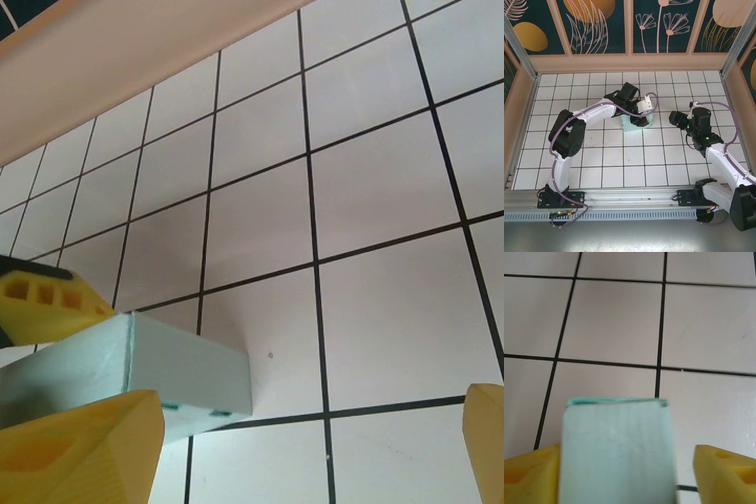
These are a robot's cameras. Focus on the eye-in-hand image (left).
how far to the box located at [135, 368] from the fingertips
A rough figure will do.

approx 13 centimeters

